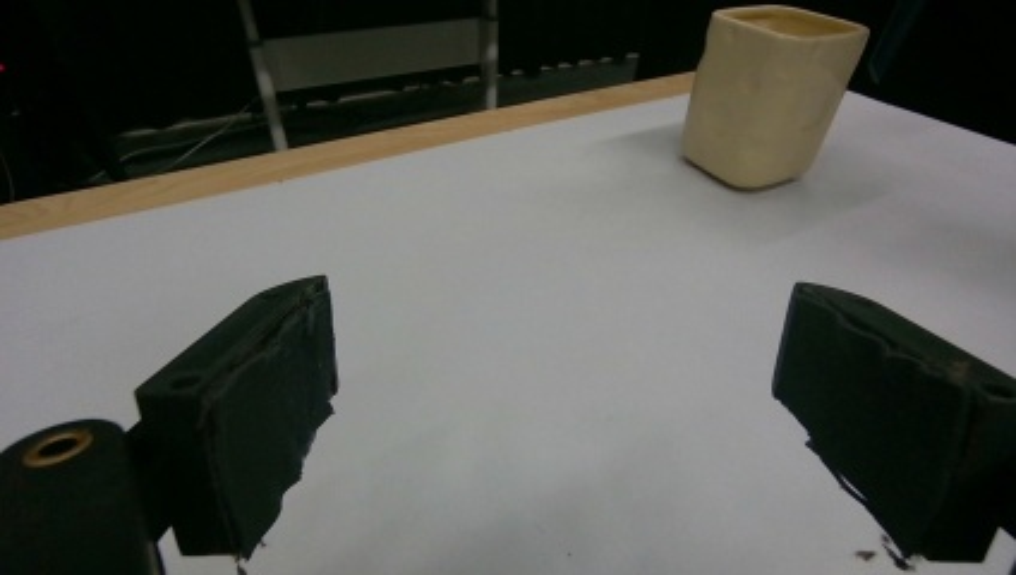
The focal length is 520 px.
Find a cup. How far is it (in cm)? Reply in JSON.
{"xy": [782, 56], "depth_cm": 32.9}
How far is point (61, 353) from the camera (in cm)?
24.8
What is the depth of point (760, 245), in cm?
34.0
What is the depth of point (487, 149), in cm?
43.7
